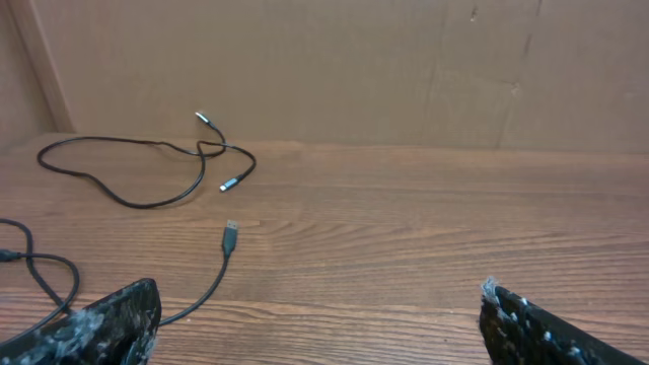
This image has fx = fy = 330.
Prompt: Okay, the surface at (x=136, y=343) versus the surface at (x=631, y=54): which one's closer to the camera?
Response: the surface at (x=136, y=343)

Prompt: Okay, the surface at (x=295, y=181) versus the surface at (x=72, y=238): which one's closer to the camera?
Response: the surface at (x=72, y=238)

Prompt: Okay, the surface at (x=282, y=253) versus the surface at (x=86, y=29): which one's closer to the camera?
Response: the surface at (x=282, y=253)

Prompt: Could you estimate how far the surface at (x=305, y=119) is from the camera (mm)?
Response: 608 millimeters

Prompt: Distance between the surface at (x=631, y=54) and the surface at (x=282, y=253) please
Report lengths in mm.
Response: 646 millimeters

